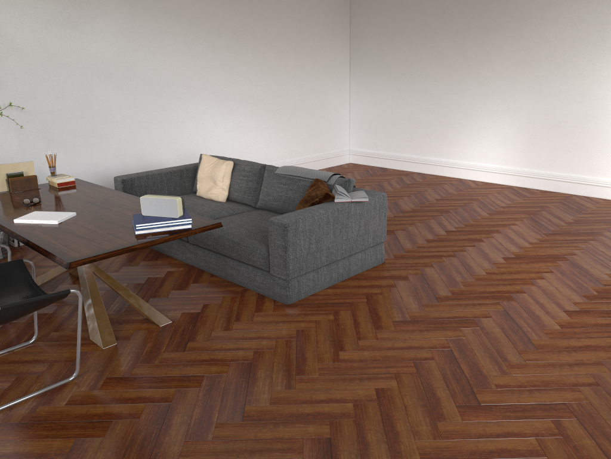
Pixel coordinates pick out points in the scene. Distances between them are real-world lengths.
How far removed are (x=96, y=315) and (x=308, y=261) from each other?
5.11 feet

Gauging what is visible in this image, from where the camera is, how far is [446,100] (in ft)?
26.4

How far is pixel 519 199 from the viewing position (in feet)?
22.6

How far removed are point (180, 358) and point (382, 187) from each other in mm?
4995

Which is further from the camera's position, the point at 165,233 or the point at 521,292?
the point at 521,292

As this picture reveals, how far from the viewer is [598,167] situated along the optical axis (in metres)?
6.80

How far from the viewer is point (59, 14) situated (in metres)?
5.69

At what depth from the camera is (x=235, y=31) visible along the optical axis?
24.1 feet

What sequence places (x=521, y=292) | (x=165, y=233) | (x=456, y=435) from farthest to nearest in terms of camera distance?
(x=521, y=292) > (x=165, y=233) > (x=456, y=435)

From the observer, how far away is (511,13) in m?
7.09

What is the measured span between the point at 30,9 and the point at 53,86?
0.78 m

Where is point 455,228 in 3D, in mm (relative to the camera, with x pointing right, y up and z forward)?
(1626, 135, 5733)

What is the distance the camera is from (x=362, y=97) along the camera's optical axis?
9.14 meters

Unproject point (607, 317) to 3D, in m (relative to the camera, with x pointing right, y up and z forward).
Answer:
(2.11, -0.53, 3.70)

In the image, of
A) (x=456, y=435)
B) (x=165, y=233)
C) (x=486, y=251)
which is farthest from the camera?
(x=486, y=251)

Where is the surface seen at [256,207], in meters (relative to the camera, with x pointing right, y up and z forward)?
(-0.49, 0.33, 5.31)

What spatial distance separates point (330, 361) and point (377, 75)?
6.68 metres

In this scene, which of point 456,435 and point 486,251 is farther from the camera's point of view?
point 486,251

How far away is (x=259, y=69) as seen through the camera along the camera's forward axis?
7776mm

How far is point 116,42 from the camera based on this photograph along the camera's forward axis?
6188 millimetres

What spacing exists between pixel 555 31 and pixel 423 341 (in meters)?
5.30

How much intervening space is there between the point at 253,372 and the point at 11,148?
13.6 feet
